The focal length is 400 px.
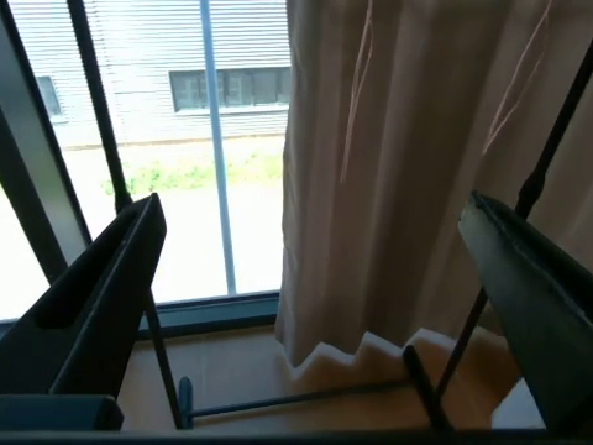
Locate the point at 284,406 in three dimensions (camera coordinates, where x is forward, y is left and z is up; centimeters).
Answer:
(119.5, 3.4, -54.6)

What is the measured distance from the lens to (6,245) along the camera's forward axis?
1218 millimetres

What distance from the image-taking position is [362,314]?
125.6 cm

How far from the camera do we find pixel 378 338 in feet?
4.53

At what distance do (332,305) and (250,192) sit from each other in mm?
419

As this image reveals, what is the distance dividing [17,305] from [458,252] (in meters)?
1.45

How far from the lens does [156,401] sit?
3.871 ft

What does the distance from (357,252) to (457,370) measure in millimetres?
594

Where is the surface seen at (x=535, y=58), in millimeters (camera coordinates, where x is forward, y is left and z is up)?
(797, -470, 322)

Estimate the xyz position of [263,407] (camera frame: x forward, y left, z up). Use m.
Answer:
(1.187, 0.096, -0.547)

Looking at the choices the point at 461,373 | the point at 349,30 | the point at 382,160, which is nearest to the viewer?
the point at 349,30

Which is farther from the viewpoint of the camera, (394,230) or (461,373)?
(461,373)

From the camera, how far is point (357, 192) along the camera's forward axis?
3.187 feet

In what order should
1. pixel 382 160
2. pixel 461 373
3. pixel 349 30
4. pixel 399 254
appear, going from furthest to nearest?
pixel 461 373 → pixel 399 254 → pixel 382 160 → pixel 349 30

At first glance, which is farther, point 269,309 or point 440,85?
point 269,309

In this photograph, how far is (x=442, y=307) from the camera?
1.25m

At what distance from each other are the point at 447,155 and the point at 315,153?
1.025 ft

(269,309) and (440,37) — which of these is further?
(269,309)

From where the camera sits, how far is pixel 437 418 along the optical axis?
1190 mm

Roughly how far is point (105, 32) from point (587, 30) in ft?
3.29

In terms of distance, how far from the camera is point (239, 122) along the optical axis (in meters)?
1.08

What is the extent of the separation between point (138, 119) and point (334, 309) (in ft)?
2.50

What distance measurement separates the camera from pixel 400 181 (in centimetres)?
95.1
